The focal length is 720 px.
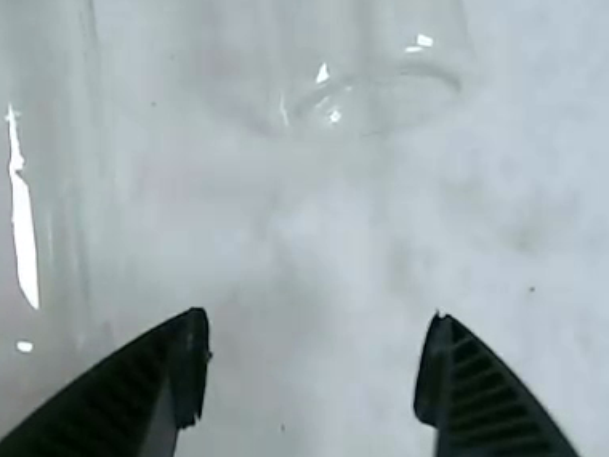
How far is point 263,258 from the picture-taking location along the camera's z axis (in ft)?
0.532

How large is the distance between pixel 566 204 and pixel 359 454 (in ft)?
0.264

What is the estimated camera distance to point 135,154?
0.531ft

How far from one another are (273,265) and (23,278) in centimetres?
5.4

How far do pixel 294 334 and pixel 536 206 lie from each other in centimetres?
6.9

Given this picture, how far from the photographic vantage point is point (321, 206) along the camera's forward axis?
169mm

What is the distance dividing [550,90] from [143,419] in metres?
0.138

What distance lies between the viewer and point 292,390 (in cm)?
15.5

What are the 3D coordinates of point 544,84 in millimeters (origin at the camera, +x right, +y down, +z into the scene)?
(61, -37, 192)

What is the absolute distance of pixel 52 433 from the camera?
0.328 feet

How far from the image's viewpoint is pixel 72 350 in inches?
5.73

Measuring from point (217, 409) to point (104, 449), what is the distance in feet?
0.177

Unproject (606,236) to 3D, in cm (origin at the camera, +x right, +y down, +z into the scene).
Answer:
(7.4, 0.2, 18.4)

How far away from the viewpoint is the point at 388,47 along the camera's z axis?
183 mm

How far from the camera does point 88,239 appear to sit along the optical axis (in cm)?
15.3

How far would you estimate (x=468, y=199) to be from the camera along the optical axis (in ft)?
0.584

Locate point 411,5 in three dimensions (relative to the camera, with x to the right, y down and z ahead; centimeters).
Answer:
(2.7, -5.6, 18.8)

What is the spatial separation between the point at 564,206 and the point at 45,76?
127mm
